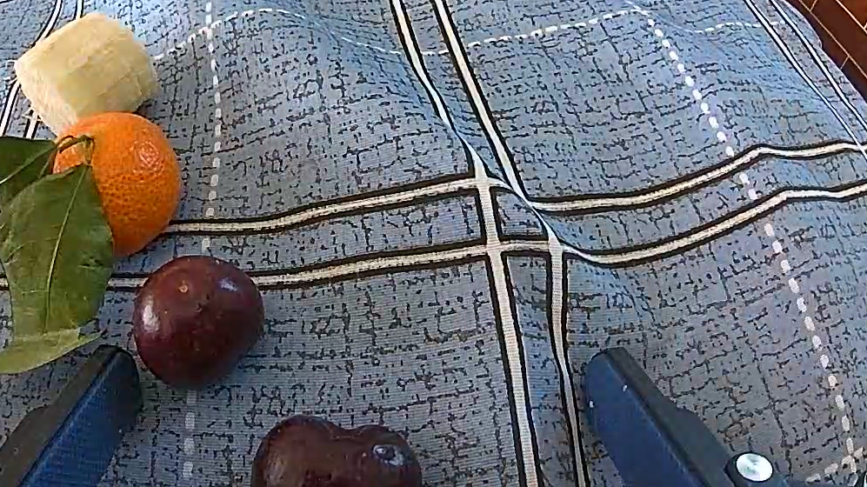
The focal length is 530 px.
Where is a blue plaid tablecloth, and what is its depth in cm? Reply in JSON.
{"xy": [631, 119], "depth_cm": 14.4}
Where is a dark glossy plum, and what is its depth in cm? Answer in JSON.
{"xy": [336, 484], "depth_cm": 7.9}
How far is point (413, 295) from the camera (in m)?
0.12
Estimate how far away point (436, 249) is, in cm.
12.0
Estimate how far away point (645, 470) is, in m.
0.07
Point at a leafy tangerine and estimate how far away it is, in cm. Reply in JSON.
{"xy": [127, 180], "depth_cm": 11.2}
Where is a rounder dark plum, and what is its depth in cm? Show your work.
Location: (198, 319)
Edge pixels: (148, 277), (239, 359)
Span in pixels = sqrt((239 - 148)^2 + (359 - 277)^2) = 122 px
Physical span ≈ 2.4 cm
Distance from the camera = focal length * physical span / span in pixels = 530 * 2.4 / 122 = 10.4 cm
